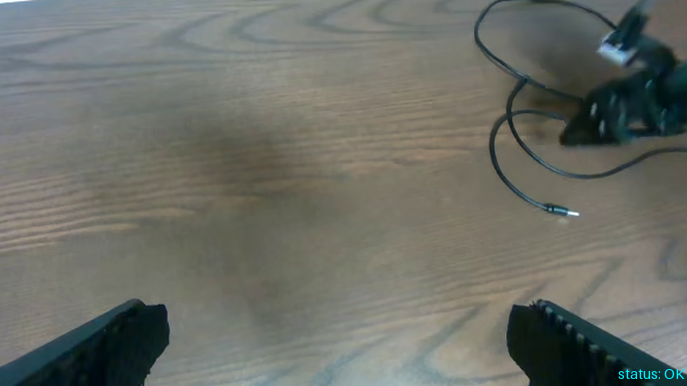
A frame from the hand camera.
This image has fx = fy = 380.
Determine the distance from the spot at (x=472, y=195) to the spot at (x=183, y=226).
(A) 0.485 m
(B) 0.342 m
B
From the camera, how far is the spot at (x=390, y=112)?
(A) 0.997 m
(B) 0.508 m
B
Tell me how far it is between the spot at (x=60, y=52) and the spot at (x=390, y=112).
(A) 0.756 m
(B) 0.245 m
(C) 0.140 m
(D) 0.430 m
D
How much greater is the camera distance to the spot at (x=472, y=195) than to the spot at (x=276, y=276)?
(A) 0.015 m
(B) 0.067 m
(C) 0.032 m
B
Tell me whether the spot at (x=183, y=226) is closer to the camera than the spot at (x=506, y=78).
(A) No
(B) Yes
B
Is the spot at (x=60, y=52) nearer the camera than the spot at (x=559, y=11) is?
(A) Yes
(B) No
A
